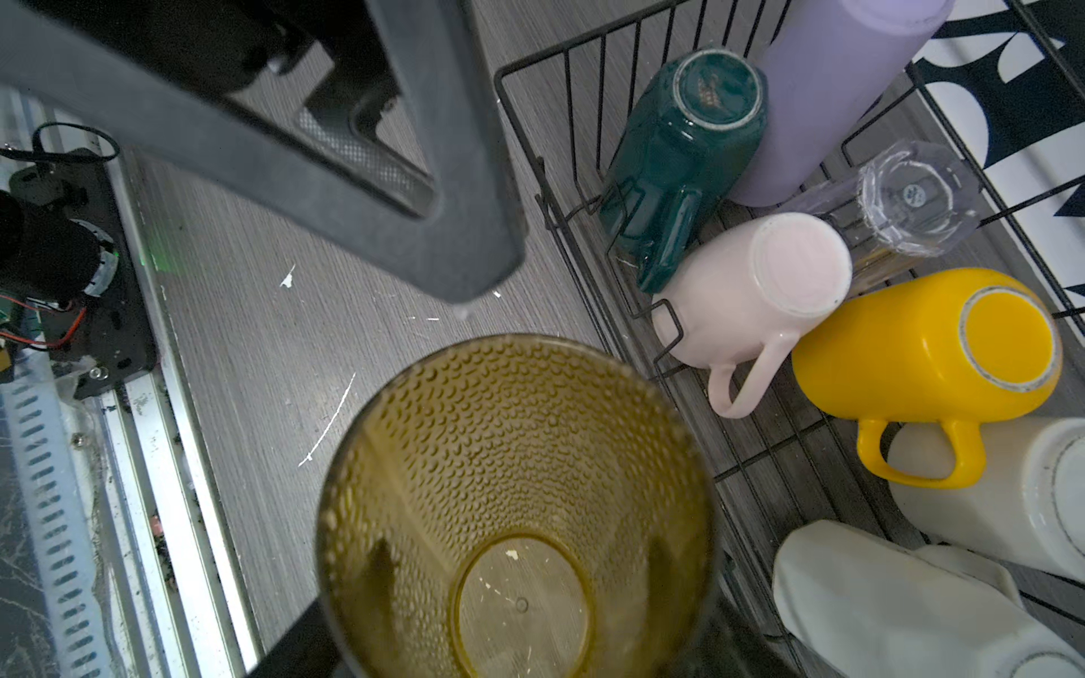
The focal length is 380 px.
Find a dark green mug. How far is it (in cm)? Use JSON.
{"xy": [695, 125], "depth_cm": 19.7}
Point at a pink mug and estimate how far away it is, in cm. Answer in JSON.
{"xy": [755, 288], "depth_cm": 19.2}
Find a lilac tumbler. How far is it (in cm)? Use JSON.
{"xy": [842, 48], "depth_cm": 20.2}
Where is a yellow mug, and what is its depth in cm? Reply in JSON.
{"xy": [944, 349], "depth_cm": 19.3}
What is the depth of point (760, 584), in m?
0.29
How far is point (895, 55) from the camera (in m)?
0.20
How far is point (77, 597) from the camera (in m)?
0.28
